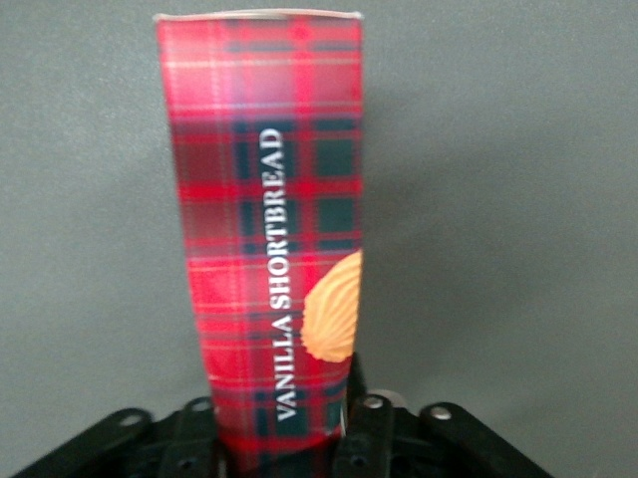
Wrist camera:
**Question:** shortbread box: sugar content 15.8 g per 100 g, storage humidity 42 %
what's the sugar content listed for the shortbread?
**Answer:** The sugar content is listed as 15.8 g per 100 g.

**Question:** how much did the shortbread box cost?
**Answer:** can't tell from the photo

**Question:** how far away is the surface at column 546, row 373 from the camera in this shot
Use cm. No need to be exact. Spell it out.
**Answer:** Twenty-two centimetres.

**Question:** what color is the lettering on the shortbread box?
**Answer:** The lettering is white.

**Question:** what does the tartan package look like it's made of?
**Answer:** It looks like it's made of printed cardboard.

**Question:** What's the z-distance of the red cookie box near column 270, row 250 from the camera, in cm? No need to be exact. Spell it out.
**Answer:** Eight centimetres.

